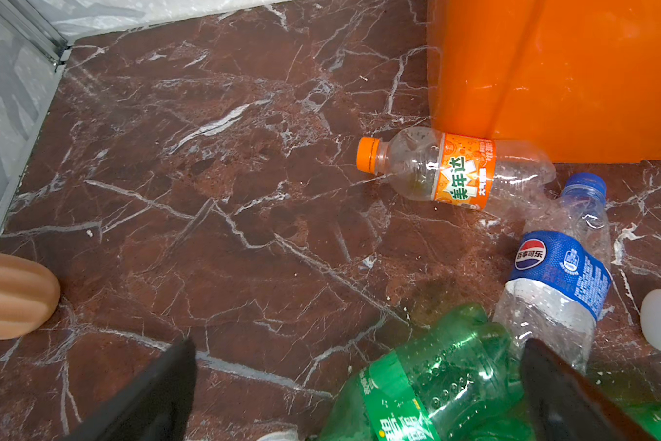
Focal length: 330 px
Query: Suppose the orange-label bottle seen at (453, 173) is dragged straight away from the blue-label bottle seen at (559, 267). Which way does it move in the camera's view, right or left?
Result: Left
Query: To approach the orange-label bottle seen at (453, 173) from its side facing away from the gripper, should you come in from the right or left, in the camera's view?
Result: Right
